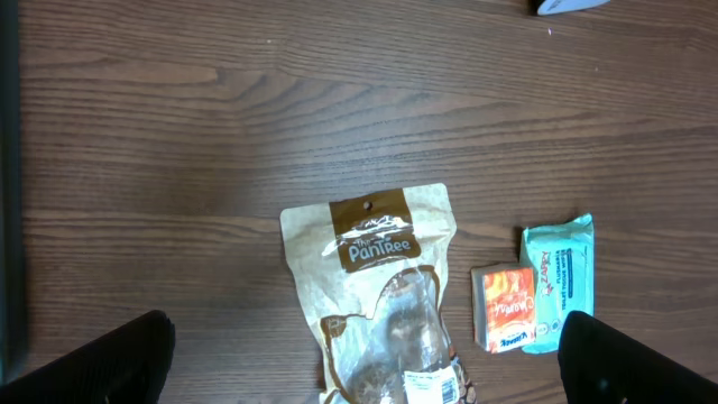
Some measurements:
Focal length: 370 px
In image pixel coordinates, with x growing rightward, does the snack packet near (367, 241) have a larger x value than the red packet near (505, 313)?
No.
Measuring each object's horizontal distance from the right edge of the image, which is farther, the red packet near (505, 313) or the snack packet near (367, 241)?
The snack packet.
